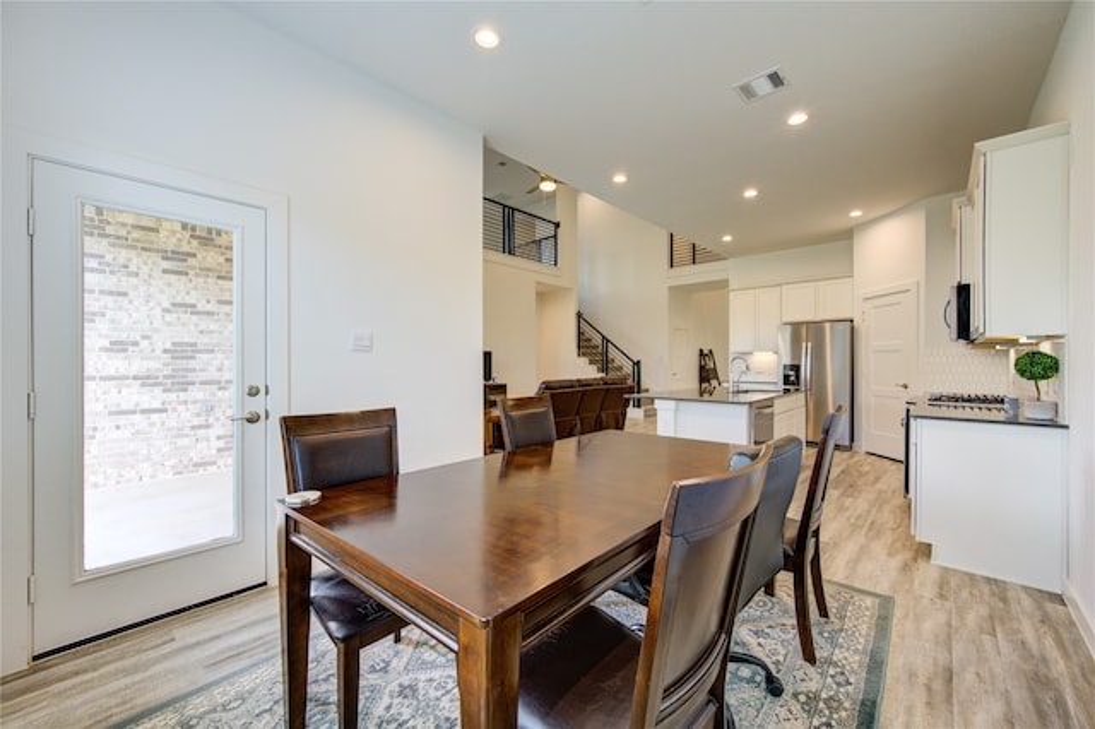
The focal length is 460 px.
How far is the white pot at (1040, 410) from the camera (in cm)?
249.4
